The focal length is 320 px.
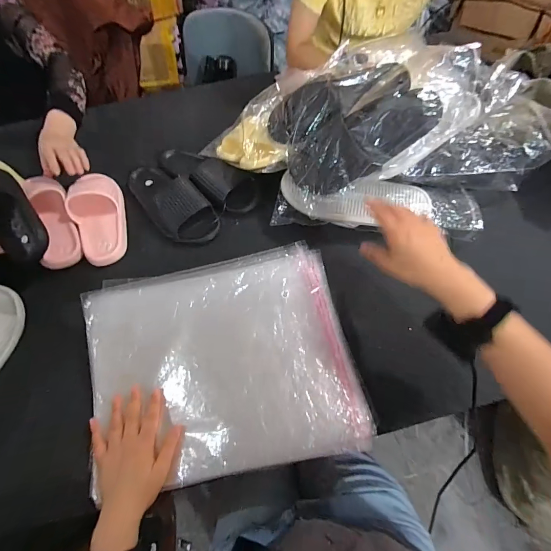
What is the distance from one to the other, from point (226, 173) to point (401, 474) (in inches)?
43.63

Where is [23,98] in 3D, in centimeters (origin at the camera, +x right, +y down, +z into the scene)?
(-75.3, -52.9, 96.2)

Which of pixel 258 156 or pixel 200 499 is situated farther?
pixel 200 499

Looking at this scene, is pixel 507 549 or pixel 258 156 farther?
pixel 507 549

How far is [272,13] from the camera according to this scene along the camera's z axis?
75.67 inches

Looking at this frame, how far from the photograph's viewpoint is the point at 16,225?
60.7cm

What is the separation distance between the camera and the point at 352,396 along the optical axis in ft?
1.502

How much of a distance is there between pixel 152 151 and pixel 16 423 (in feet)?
2.366

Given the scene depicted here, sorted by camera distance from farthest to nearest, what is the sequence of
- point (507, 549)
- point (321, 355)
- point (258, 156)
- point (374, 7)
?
point (507, 549) → point (374, 7) → point (258, 156) → point (321, 355)

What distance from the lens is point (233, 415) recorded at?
46.7 centimetres

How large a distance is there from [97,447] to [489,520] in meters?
1.196

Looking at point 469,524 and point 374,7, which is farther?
point 469,524

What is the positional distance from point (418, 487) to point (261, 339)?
948 mm

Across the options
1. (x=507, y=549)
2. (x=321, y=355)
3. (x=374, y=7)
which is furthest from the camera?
(x=507, y=549)

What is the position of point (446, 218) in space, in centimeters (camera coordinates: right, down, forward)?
(30.9, -10.2, 58.2)

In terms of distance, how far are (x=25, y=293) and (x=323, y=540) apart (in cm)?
64.7

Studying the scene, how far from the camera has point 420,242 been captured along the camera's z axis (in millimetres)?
403

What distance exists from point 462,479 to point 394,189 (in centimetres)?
102.9

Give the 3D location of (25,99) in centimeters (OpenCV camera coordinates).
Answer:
(-74.8, -52.8, 96.3)

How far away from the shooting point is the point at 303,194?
1.962 feet

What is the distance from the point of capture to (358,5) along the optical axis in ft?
2.821

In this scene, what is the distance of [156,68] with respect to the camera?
1.941 metres

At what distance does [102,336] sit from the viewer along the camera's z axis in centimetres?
51.2
